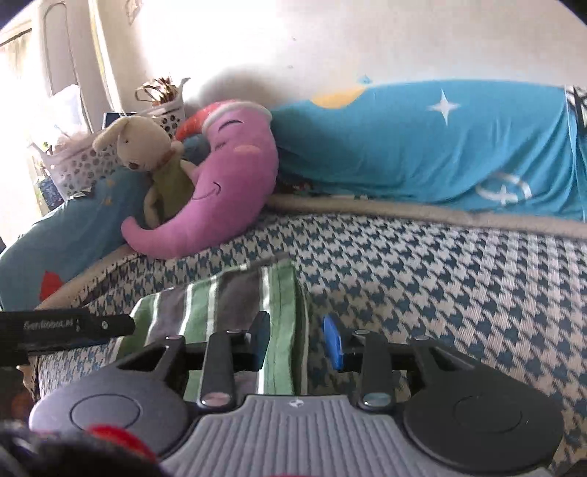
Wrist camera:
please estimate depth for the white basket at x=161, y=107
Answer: 53.0 centimetres
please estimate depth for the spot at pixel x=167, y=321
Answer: 24.0 centimetres
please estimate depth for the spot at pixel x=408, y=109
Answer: 31.1 centimetres
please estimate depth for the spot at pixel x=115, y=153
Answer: 48.3 centimetres
